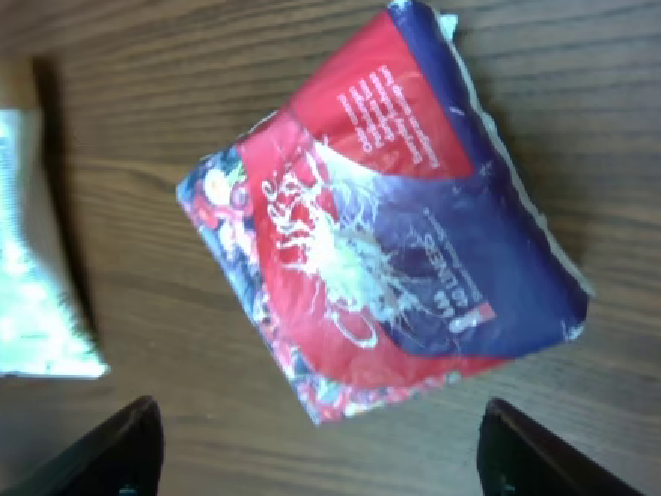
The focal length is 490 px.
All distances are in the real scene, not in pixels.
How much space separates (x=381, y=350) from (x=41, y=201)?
0.750 ft

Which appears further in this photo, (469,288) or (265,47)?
(265,47)

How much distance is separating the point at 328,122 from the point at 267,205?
0.040m

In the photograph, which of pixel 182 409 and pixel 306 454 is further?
pixel 182 409

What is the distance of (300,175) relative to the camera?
7.12 inches

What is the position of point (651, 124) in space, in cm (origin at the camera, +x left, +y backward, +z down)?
(-12.2, -18.7, -4.7)

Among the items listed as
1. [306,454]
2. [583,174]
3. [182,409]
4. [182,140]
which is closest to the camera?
[583,174]

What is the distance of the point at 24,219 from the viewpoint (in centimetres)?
27.2

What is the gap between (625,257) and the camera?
20.4 cm

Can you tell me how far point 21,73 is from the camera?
25.8 centimetres

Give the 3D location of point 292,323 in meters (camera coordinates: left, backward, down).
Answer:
(0.015, -0.194, 0.030)

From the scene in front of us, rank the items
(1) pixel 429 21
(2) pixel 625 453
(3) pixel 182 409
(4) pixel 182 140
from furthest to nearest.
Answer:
(3) pixel 182 409 > (4) pixel 182 140 > (2) pixel 625 453 > (1) pixel 429 21

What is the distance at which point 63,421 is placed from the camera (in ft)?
1.231

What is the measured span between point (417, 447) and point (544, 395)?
0.074 m

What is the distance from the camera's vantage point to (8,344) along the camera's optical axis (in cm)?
31.5

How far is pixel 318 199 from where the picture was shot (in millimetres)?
180

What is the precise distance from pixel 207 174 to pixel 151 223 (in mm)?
106

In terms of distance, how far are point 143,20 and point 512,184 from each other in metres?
0.204

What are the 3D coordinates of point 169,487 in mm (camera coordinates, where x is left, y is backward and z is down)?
(117, -351, 174)

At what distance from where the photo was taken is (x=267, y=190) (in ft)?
0.615

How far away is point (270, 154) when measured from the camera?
0.185 meters

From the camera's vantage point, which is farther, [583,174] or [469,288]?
[583,174]

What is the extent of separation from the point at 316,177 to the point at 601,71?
11.7 centimetres
